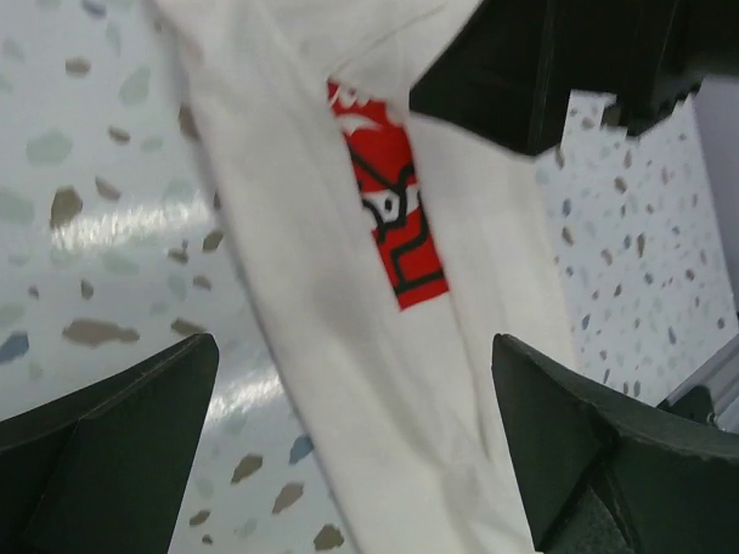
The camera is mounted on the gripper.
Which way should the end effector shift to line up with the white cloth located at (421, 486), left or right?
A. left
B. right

B

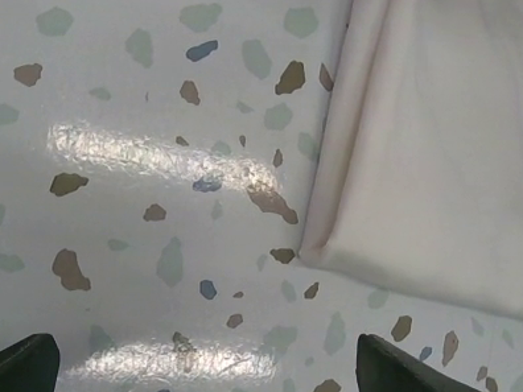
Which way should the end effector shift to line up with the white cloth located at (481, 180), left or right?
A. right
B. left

A

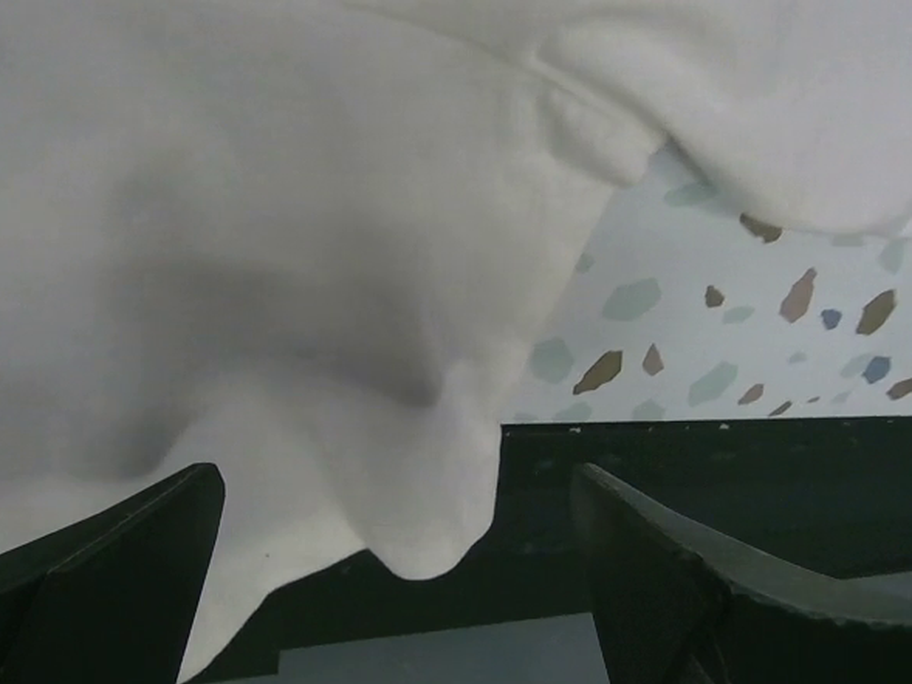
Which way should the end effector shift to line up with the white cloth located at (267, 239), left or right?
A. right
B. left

B

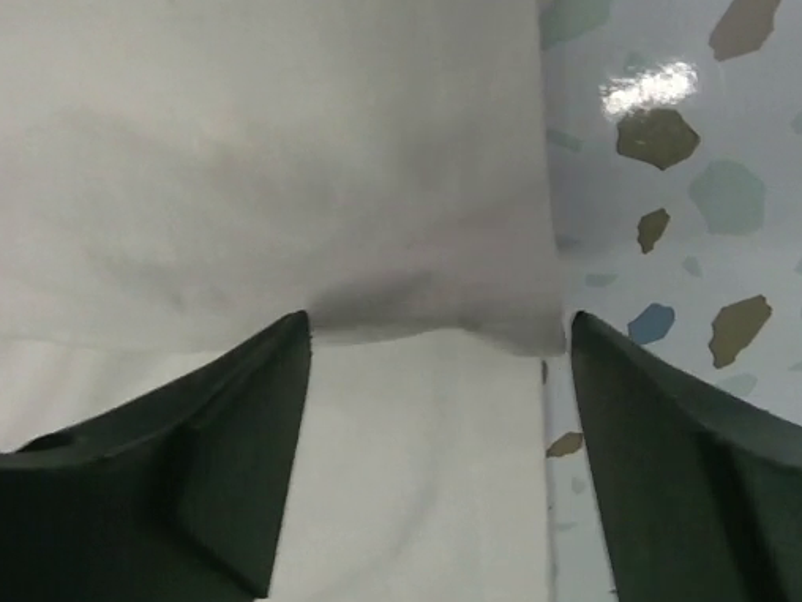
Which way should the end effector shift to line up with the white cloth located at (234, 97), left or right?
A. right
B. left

B

